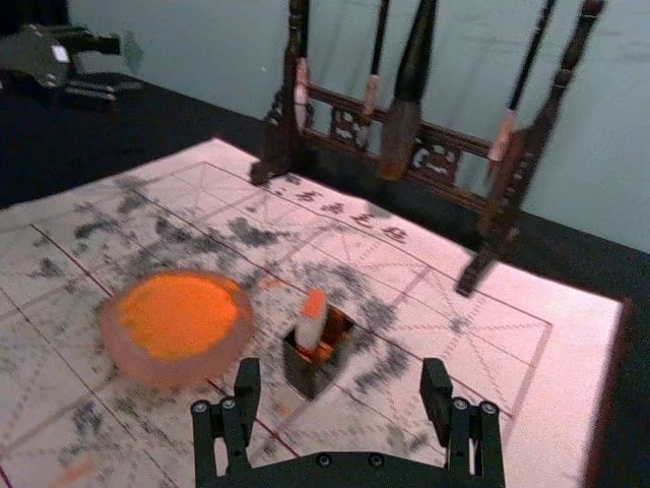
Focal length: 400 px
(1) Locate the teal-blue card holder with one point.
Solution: I can't spot any teal-blue card holder.
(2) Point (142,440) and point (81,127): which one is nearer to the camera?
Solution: Should be point (142,440).
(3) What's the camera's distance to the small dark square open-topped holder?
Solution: Roughly 22.1 cm from the viewpoint.
